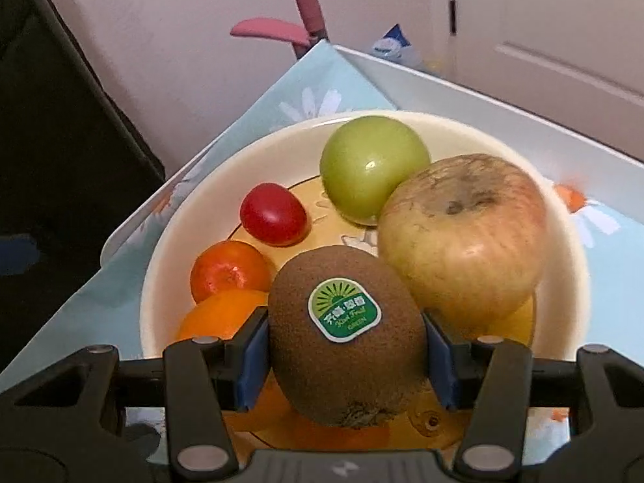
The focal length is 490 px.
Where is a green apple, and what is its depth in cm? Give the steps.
Location: (371, 153)
Edges: (332, 203), (403, 123)
Span in pixels = sqrt((403 - 332)^2 + (203 - 123)^2) = 107 px
Physical span ≈ 5.1 cm
Distance = focal length * physical span / span in pixels = 490 * 5.1 / 107 = 23.4 cm
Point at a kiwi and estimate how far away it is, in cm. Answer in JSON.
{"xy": [345, 324], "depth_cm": 11.9}
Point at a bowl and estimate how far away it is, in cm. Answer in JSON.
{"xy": [284, 159], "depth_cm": 26.8}
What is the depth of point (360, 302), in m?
0.12
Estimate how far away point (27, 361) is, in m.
0.21
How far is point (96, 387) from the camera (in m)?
0.07
